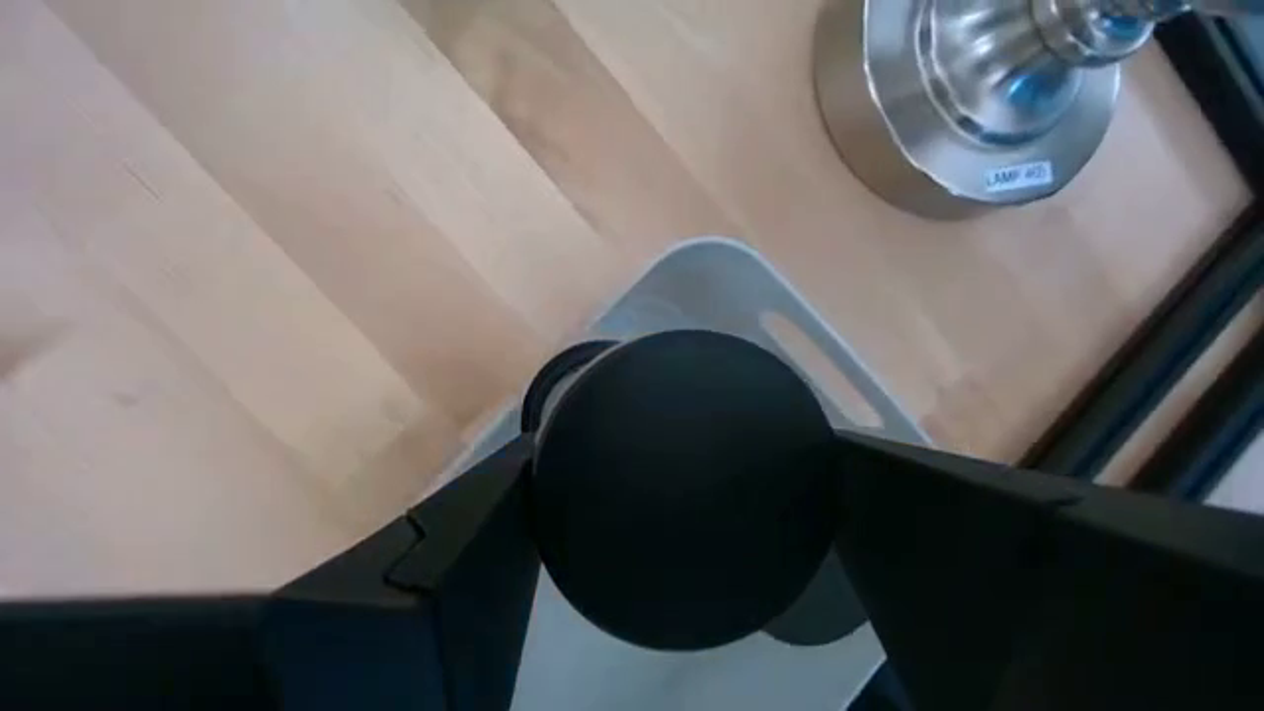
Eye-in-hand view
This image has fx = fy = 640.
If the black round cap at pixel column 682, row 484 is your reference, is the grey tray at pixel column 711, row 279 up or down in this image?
up

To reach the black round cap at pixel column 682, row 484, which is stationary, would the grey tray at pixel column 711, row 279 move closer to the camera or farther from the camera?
closer

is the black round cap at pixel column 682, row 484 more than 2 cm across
yes

